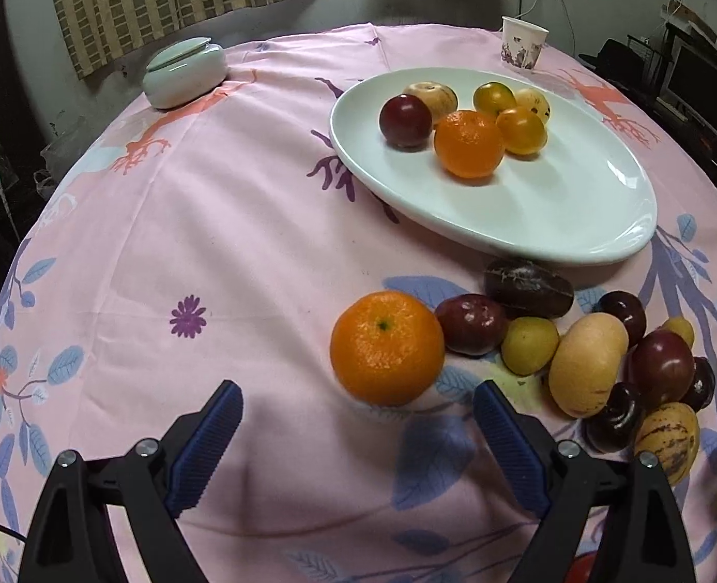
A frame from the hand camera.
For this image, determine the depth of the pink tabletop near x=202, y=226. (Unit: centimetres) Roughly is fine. 20 centimetres from the camera.
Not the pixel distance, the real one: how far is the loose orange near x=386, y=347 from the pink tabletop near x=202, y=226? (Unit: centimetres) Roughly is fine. approx 16 centimetres
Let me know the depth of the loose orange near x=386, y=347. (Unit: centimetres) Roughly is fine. Close to 11 centimetres.
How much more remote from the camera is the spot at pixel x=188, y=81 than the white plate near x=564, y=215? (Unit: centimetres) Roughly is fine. Approximately 16 centimetres.
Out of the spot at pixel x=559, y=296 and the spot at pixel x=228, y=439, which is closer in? The closer one is the spot at pixel x=228, y=439.
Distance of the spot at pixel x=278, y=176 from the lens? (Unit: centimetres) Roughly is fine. Roughly 22 centimetres from the viewpoint.
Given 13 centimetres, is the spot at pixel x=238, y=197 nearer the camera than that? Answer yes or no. no
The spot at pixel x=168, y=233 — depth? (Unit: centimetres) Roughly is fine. Approximately 20 centimetres.
